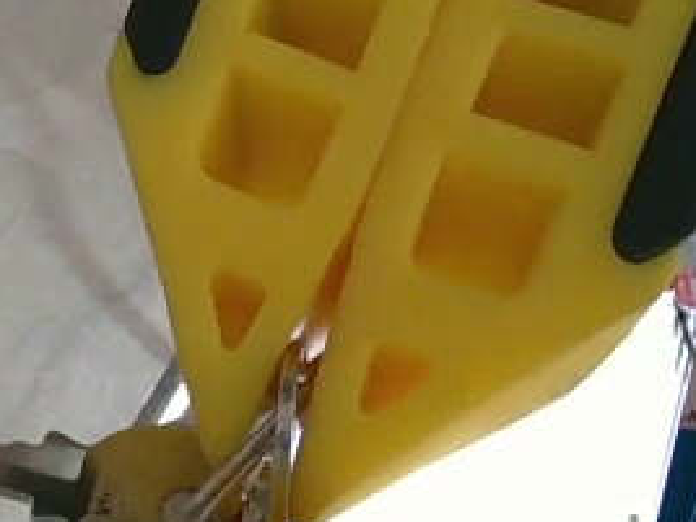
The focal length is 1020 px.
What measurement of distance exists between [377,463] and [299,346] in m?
0.011

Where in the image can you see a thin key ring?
(279, 450)

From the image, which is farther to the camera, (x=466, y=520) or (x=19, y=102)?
(x=466, y=520)

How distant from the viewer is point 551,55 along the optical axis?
8.5 centimetres

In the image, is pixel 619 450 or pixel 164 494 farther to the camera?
pixel 619 450

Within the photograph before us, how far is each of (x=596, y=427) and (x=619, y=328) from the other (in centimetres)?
76.3

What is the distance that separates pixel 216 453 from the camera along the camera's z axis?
3.43 inches

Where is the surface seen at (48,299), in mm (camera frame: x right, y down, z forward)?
(-100, 13, 334)

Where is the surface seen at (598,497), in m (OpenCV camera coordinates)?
(0.195, 0.184, 0.826)

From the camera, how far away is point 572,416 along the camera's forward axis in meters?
0.770

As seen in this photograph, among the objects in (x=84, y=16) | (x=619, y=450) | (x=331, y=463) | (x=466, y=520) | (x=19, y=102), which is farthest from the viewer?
(x=619, y=450)

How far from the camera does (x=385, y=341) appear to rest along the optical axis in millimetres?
85

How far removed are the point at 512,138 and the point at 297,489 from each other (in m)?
0.034

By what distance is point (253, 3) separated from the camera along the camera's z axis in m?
0.086

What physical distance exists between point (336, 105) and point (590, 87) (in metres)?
0.021

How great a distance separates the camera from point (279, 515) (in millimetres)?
86

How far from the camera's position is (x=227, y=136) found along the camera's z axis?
3.53 inches

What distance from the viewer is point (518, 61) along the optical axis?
0.086 meters
